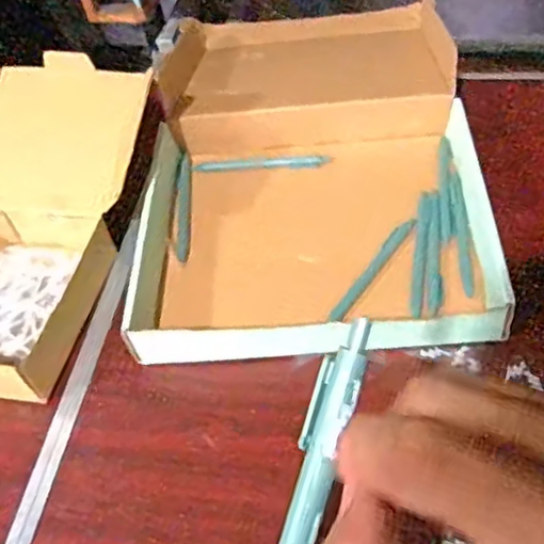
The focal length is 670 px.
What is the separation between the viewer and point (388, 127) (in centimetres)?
68.4

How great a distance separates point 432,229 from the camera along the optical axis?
60.9 centimetres

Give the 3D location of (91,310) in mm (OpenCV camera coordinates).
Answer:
(-151, 31, 585)

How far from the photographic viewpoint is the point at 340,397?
0.211 metres

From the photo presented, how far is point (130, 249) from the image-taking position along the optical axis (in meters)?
0.590

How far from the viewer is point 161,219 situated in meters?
0.652

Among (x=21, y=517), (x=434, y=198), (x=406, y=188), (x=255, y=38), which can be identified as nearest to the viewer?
(x=21, y=517)

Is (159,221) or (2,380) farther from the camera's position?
(159,221)

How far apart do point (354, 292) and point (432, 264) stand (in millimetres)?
73

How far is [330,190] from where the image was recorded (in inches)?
27.79

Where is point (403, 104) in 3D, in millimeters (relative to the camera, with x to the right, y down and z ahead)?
(136, -173, 675)

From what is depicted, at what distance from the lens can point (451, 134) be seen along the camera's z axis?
0.663 meters

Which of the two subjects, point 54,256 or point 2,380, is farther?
point 54,256

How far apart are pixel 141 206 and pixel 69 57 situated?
188 mm

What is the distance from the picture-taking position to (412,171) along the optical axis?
27.04 inches

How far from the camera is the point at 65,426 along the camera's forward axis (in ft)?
1.814

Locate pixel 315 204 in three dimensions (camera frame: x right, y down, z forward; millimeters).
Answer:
(46, -72, 709)

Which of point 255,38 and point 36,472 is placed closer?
point 36,472

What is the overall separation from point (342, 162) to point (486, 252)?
0.205 metres

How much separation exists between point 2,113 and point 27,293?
0.182 meters

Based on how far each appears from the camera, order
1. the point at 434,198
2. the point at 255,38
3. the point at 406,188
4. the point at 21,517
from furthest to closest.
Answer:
the point at 255,38 → the point at 406,188 → the point at 434,198 → the point at 21,517

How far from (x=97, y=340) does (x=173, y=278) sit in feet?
0.276
